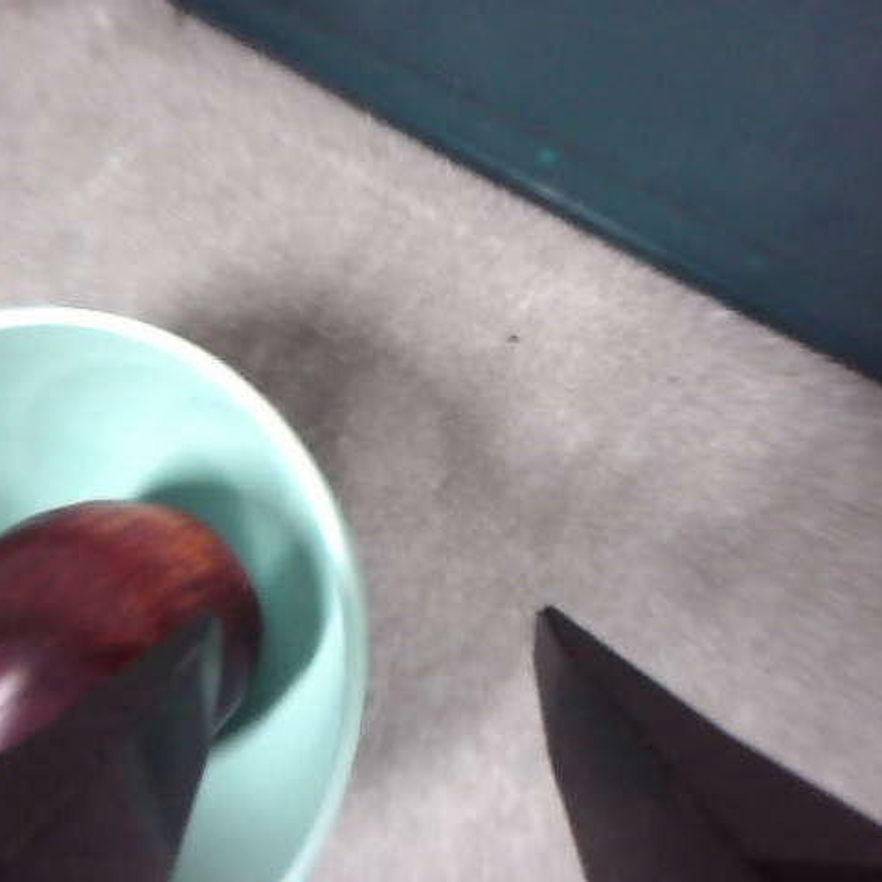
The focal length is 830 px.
The teal bowl seen at 13,414 sits 4.0 inches from the gripper's fingertips.
